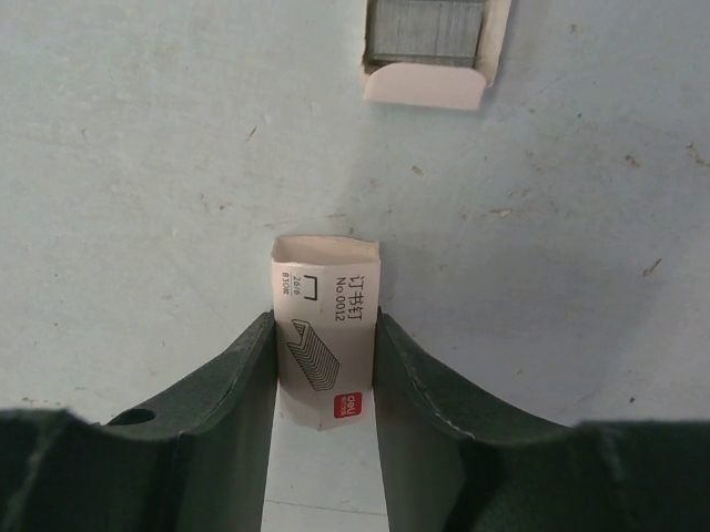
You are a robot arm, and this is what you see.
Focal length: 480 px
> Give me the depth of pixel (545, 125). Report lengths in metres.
0.135
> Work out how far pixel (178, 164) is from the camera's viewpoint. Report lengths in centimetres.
12.8
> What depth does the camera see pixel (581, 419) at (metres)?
0.180
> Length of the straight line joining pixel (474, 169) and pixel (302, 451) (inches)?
4.5
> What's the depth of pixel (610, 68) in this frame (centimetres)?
13.0
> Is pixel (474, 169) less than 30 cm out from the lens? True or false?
true
